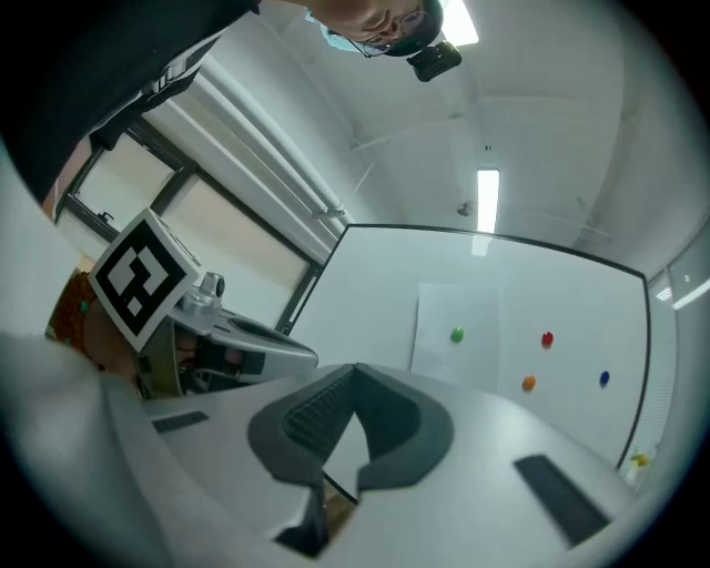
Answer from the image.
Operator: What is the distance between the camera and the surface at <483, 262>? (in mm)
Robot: Somewhere near 405 mm.
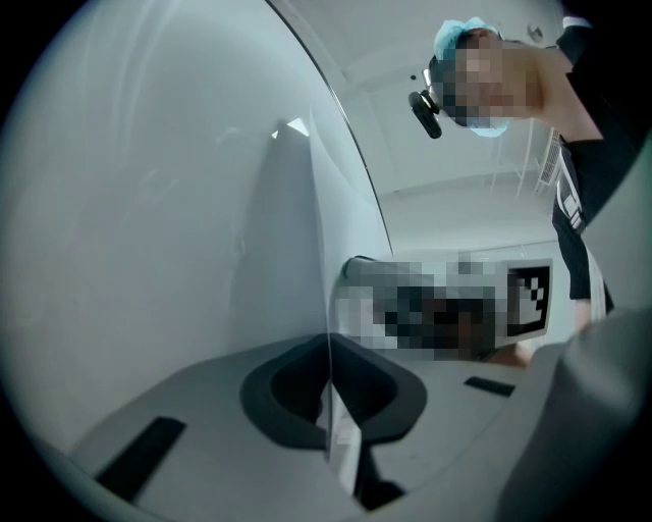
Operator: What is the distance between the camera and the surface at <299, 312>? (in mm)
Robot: Somewhere near 113 mm.
